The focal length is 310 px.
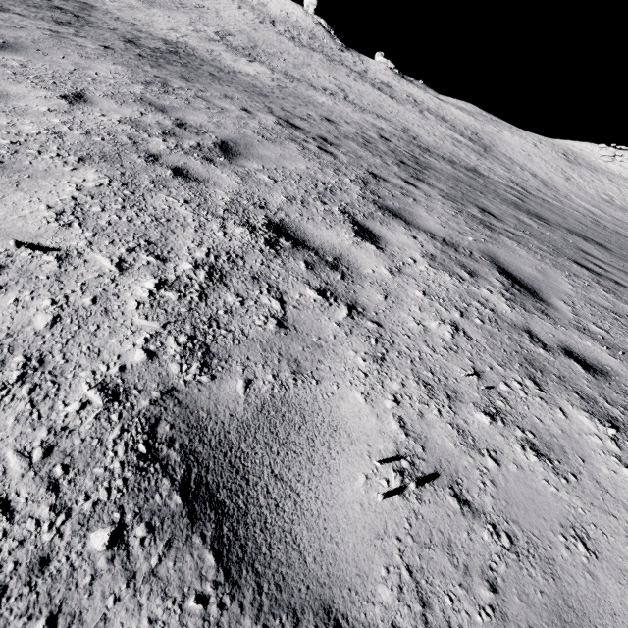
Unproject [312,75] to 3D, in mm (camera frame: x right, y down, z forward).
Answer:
(-118, -19154, 25172)

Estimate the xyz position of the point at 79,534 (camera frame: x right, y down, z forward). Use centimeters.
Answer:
(-70, 66, 94)

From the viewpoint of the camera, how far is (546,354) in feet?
8.51

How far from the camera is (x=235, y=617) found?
90cm

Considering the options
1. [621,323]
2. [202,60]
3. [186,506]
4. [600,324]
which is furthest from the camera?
[202,60]

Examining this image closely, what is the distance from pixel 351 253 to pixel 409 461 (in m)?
1.99

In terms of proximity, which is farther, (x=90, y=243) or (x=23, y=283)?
(x=90, y=243)

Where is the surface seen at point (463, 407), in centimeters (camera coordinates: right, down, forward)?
(87, 55, 183)

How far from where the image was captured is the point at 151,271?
194 cm

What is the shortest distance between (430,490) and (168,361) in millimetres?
1324

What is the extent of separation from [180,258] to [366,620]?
2056 millimetres

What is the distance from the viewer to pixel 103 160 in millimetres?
2904

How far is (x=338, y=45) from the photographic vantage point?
46719 millimetres

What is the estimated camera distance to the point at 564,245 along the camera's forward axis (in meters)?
7.02

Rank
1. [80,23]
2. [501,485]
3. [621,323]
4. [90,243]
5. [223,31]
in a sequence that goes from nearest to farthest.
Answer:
[501,485]
[90,243]
[621,323]
[80,23]
[223,31]

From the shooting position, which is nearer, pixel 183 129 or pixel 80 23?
pixel 183 129

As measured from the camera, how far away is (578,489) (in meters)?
1.62

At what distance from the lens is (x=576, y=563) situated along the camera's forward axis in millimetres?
1316

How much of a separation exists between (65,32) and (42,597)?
37.7ft

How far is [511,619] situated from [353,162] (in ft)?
22.6

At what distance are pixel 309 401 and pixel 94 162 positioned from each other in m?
2.94

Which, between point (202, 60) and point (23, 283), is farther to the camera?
point (202, 60)

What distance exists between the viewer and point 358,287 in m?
2.54
